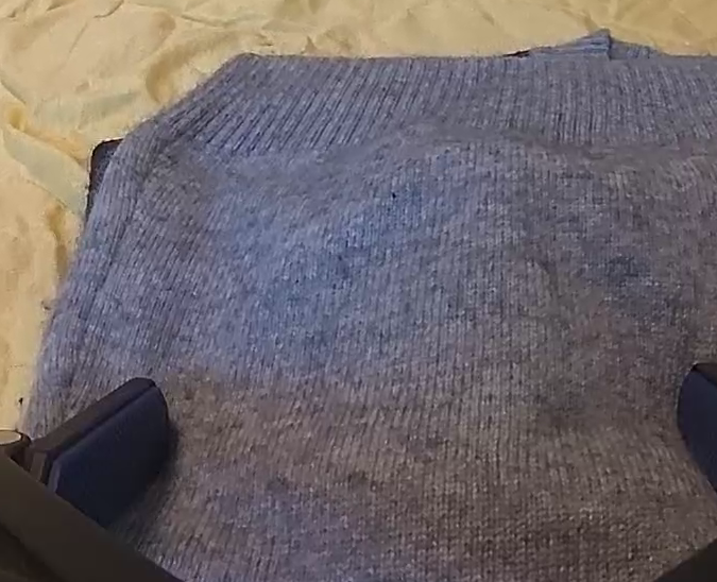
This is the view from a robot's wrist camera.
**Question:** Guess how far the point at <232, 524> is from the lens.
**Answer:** approx. 5.1 inches

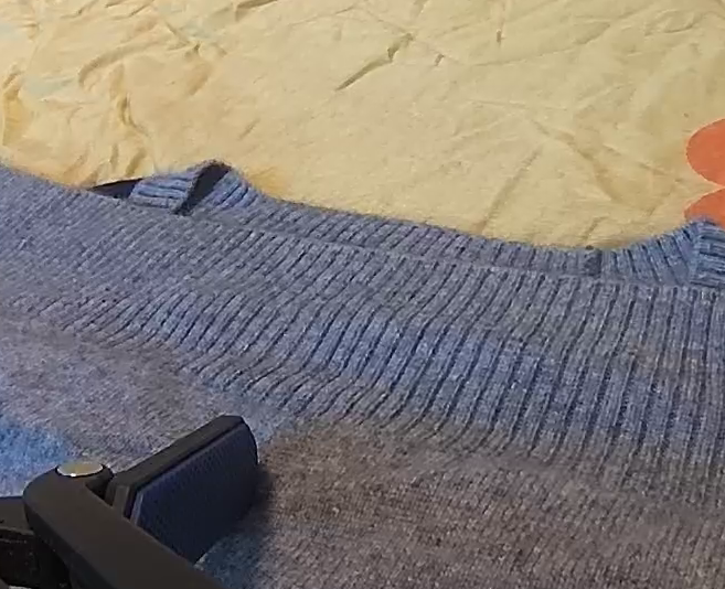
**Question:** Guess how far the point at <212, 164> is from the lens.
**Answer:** approx. 10.5 inches

